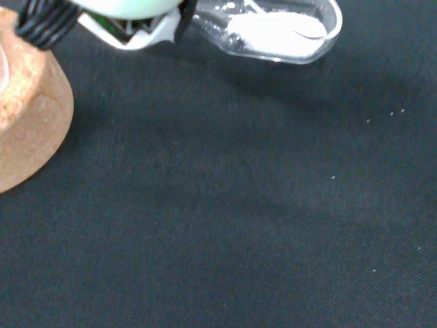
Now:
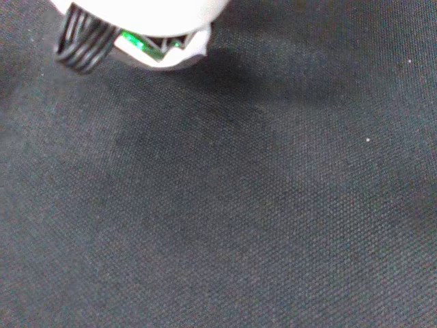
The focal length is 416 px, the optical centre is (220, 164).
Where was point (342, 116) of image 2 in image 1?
[317, 159]
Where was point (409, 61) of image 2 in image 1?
[368, 120]
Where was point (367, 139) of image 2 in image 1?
[333, 177]
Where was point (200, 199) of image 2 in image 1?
[220, 214]
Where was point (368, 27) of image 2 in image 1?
[341, 93]
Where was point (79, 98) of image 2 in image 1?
[138, 140]
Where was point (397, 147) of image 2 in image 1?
[352, 183]
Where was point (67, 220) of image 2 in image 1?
[134, 225]
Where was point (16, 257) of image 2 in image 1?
[103, 248]
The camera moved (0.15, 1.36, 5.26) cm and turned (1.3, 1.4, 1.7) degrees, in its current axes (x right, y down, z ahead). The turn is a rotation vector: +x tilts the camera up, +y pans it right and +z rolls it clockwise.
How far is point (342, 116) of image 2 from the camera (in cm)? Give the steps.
Match in image 1: (317, 159)
Lens distortion: small
Without the rotation = (317, 159) rotated by (-1.3, -1.4, -1.7) degrees = (306, 166)
Shift in y = 166 - 116 = 50 px
Pixels from centre = 166 - 164 = 2 px
Depth = (focal length × move down - pixels from centre × move ahead) / shift = (416 × 1.36 - 2 × 5.26) / 50 = (565.76 - 10.52) / 50 = 555.24 / 50 = 11.1 cm
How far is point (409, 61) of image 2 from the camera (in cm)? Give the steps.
Match in image 1: (368, 120)
Lens distortion: small
Without the rotation = (368, 120) rotated by (-1.3, -1.4, -1.7) degrees = (355, 126)
Shift in y = 126 - 61 = 65 px
Pixels from centre = 126 - 164 = -38 px
Depth = (focal length × move down - pixels from centre × move ahead) / shift = (416 × 1.36 - (-38) × 5.26) / 65 = (565.76 - (-199.88)) / 65 = 765.64 / 65 = 11.8 cm
